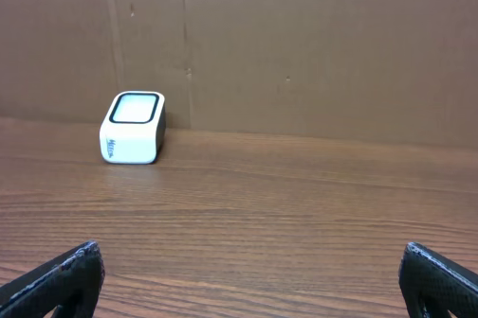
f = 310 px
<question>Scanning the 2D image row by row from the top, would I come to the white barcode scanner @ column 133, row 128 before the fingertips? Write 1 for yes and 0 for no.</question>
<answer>1</answer>
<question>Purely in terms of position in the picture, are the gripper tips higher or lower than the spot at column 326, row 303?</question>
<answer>higher</answer>
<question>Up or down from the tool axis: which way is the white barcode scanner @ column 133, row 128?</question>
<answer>down</answer>
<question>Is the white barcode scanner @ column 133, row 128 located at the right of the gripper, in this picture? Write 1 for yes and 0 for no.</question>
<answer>0</answer>
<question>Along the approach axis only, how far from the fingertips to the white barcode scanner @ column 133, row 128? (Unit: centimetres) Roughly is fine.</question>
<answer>38</answer>
